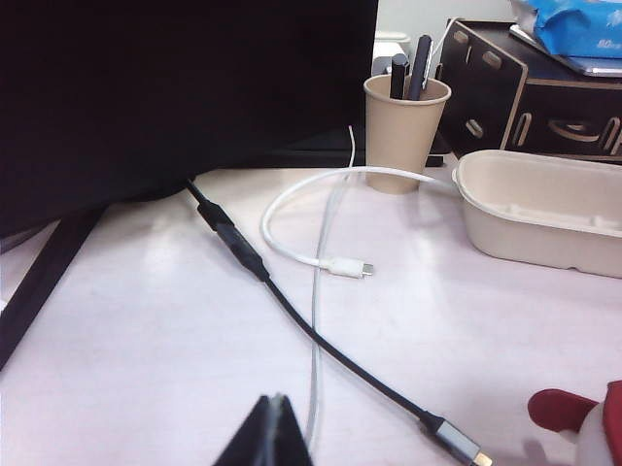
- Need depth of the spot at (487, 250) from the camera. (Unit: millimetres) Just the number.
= 337
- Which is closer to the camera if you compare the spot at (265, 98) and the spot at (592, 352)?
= spot at (592, 352)
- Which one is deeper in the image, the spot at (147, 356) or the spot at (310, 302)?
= spot at (310, 302)
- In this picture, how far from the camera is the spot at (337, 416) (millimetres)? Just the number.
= 228
